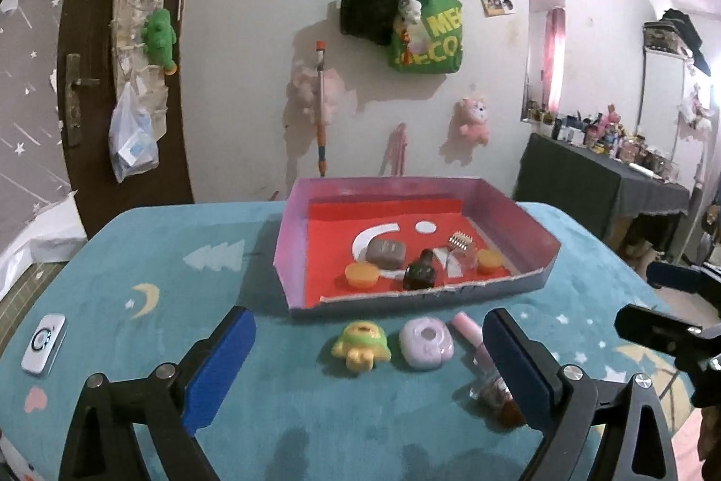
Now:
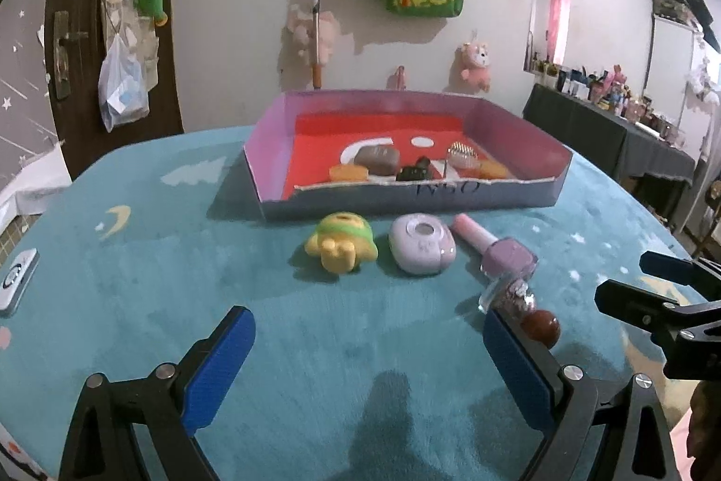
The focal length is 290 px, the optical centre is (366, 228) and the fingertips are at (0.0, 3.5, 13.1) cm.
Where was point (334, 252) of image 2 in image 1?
[357, 360]
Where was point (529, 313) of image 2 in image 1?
[509, 401]
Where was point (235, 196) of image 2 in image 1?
[260, 289]
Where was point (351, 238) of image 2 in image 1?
[371, 347]
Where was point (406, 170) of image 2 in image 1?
[413, 270]
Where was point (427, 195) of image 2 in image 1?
[430, 298]
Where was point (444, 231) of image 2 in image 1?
[444, 333]
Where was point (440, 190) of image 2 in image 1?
[441, 295]
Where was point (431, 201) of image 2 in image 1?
[433, 300]
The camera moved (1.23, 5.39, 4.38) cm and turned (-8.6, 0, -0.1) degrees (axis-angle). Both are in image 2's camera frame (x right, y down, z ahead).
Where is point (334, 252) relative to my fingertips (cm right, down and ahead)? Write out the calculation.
Match in image 1: (357, 360)
Lens distortion: too large to triangulate
Depth by eye ≈ 17.5 cm
Right of the camera = (x − centre x) × depth ÷ focal length = (334 − 366) × 17.5 ÷ 290 = -1.9 cm
Down from the camera = (y − centre y) × depth ÷ focal length = (252 − 228) × 17.5 ÷ 290 = 1.4 cm
Offset = (right, down, depth) − fingertips = (-1.9, 1.4, 17.5) − (0.0, 3.5, 13.1) = (-1.9, -2.1, 4.4) cm
Between the fingers? no
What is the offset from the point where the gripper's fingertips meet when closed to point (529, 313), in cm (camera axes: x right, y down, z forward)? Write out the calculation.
Match in image 1: (509, 401)
Lens distortion: too large to triangulate
Depth by eye ≈ 14.5 cm
Right of the camera ≈ 9.5 cm
Down from the camera ≈ 4.9 cm
Offset = (right, down, depth) − fingertips = (9.5, 4.9, 14.5) − (0.0, 3.5, 13.1) = (9.5, 1.4, 1.4) cm
Between the fingers? no
